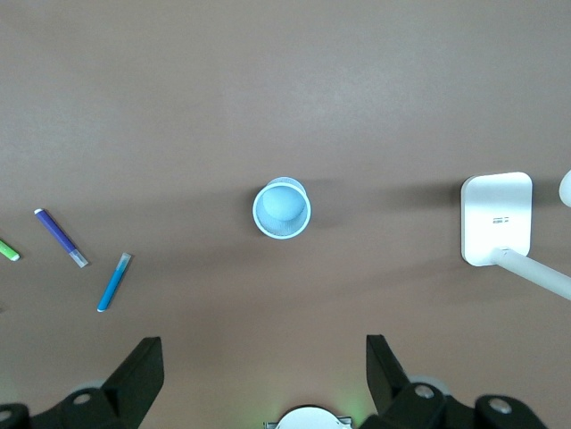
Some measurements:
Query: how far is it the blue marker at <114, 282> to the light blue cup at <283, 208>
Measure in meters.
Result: About 0.352 m.
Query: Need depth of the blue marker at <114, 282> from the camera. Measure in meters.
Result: About 0.653 m.
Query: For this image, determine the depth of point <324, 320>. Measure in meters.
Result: About 0.675 m.
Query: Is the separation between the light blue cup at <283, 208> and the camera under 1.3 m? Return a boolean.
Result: True
